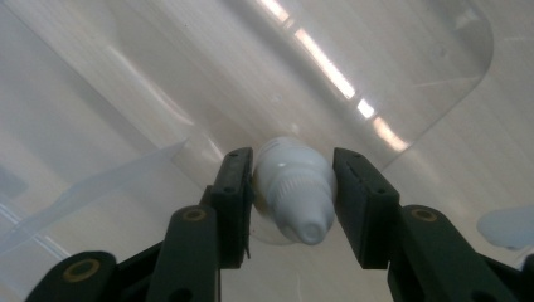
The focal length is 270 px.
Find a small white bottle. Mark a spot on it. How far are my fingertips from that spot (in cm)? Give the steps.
Where the fingertips would meet: at (288, 166), depth: about 11.2 cm
Small white bottle: at (294, 178), depth: about 8.0 cm
Ahead = object depth - fingertip depth = 8.0 - 11.2 = -3.2 cm
Right of the fingertips: about -0.1 cm
Down from the fingertips: about 0.1 cm
Total distance = sqrt(ahead^2 + right^2 + down^2) = sqrt((-3.2)^2 + (-0.1)^2 + 0.1^2) = 3.2 cm
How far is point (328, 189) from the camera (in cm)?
8.0
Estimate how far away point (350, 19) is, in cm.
14.7
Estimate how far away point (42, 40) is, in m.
0.152
